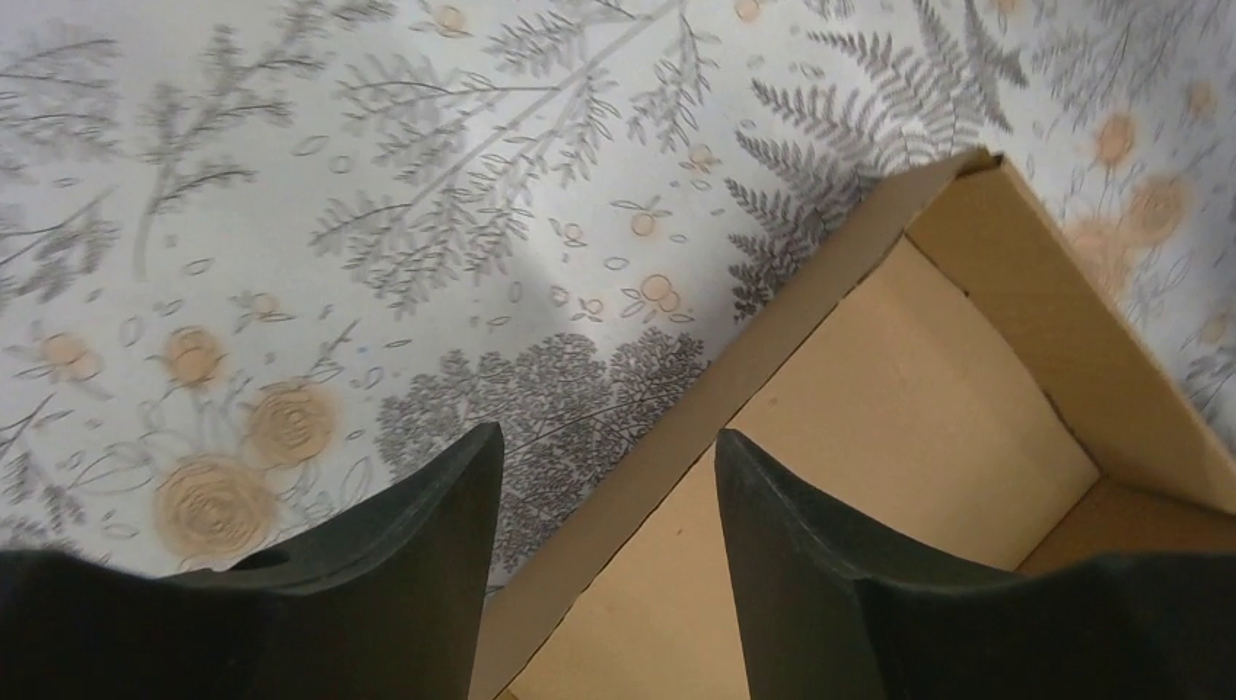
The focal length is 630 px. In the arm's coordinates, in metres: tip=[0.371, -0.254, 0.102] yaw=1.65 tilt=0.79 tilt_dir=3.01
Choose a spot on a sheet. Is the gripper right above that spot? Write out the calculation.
Sheet: pixel (388, 222)
Spot straight below the gripper: (565, 381)
Gap right in the picture ≈ -0.062 m
Gap up in the picture ≈ 0.058 m
Picture right, in the arm's axes = (cos(yaw), sin(yaw)) = (cos(1.65), sin(1.65)) = (-0.079, 0.997)
Picture up, in the arm's axes = (-sin(yaw), cos(yaw)) = (-0.997, -0.079)
Move = gap right · picture right + gap up · picture up = -0.062 · (-0.079, 0.997) + 0.058 · (-0.997, -0.079) = (-0.053, -0.066) m
Goal = tip + move = (0.371, -0.254) + (-0.053, -0.066) = (0.318, -0.320) m
Distance to move = √((-0.053)² + (-0.066)²) = 0.085 m
Lined up (within 0.02 m)? 0.085 ≥ 0.02, so no
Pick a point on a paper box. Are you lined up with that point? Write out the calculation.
Paper box: pixel (942, 378)
Spot straight below the gripper: (565, 381)
Gap right in the picture ≈ 0.160 m
Gap up in the picture ≈ -0.003 m
Picture right, in the arm's axes = (cos(yaw), sin(yaw)) = (cos(1.65), sin(1.65)) = (-0.079, 0.997)
Picture up, in the arm's axes = (-sin(yaw), cos(yaw)) = (-0.997, -0.079)
Move = gap right · picture right + gap up · picture up = 0.160 · (-0.079, 0.997) + (-0.003) · (-0.997, -0.079) = (-0.010, 0.160) m
Goal = tip + move = (0.371, -0.254) + (-0.010, 0.160) = (0.361, -0.094) m
Distance to move = √((-0.010)² + 0.160²) = 0.160 m
Lined up (within 0.02 m)? 0.160 ≥ 0.02, so no
